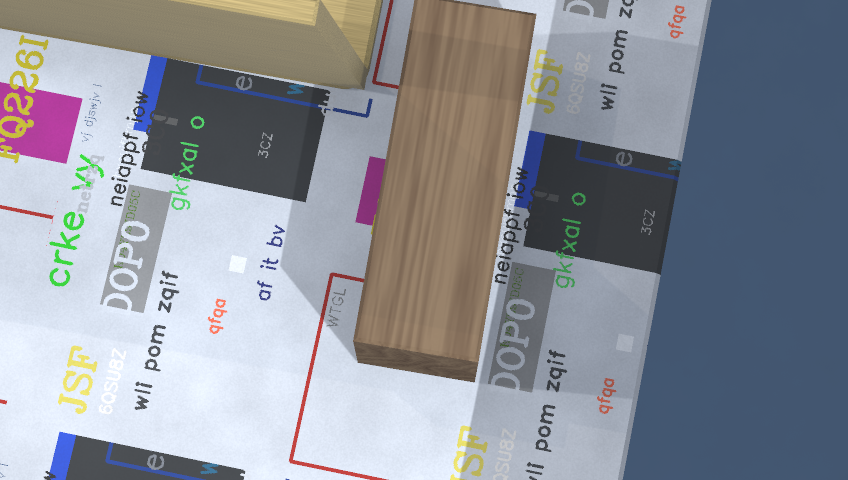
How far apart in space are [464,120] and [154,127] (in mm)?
136

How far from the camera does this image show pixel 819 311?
4.907ft

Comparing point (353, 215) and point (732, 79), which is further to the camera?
point (732, 79)

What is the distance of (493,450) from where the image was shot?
0.777m

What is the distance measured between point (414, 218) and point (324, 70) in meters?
0.063

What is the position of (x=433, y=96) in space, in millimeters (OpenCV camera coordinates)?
(4, -53, 746)

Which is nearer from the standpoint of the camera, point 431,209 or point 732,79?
point 431,209

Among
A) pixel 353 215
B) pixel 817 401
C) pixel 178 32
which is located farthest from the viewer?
pixel 817 401

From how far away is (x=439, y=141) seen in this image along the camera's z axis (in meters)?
0.743

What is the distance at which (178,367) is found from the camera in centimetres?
78.3

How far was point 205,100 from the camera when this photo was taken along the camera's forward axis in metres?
0.805

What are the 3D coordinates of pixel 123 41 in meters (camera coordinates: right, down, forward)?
(-0.115, -0.076, 0.770)

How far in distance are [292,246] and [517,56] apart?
121mm

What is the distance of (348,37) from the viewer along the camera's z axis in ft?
2.619

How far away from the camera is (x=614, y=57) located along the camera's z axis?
80.9 cm

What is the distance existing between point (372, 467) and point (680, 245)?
2.511ft

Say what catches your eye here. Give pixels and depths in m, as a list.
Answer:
- block (444, 189): 0.739 m

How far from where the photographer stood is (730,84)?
5.024 ft
